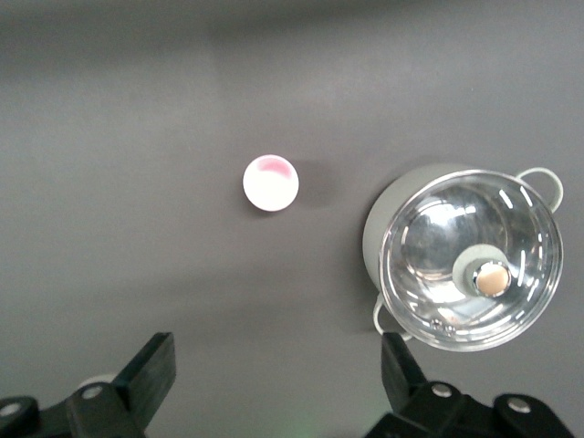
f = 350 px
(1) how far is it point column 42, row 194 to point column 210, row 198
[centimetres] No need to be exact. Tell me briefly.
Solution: ~28 cm
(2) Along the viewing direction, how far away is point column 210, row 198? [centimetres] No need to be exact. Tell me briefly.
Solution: Estimated at 58 cm.
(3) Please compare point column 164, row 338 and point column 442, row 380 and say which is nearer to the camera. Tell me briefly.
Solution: Looks like point column 164, row 338.
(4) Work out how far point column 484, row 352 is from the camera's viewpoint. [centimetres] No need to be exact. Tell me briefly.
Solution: Roughly 62 cm from the viewpoint.
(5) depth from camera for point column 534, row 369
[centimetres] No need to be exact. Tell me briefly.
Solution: 63 cm, roughly.
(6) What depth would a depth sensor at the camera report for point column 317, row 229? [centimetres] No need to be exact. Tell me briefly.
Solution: Its depth is about 59 cm.
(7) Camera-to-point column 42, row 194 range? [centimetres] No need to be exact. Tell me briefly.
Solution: That's 58 cm.
